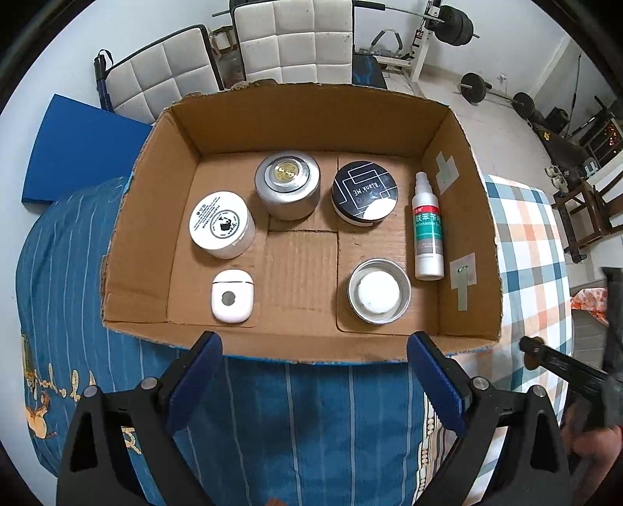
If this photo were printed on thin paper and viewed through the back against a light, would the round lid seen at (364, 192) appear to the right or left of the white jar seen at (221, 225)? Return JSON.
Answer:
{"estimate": "left"}
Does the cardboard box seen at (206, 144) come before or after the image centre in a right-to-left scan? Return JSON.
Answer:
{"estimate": "after"}
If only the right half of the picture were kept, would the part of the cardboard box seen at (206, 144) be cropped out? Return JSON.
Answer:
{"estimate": "yes"}
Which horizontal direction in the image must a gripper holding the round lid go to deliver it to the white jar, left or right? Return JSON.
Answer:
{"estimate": "left"}
